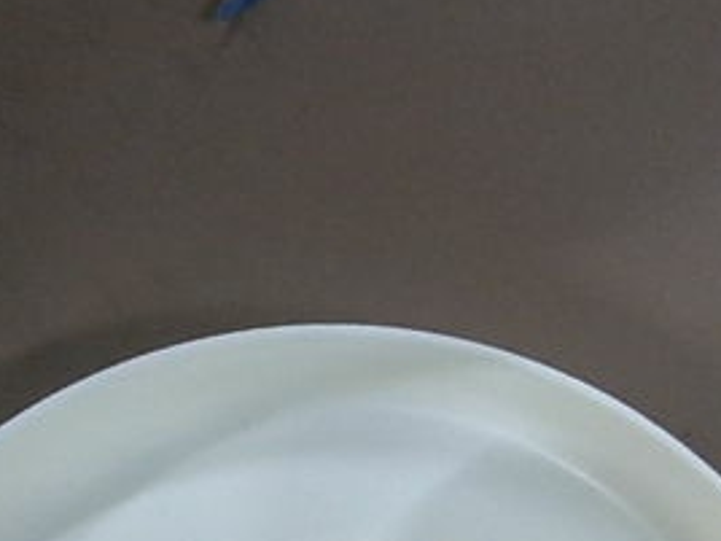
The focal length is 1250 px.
pixel (649, 82) depth value (millimeters): 223
camera-to-pixel (84, 173) distance (millimeters): 223
range to pixel (703, 289) (millimeters): 220
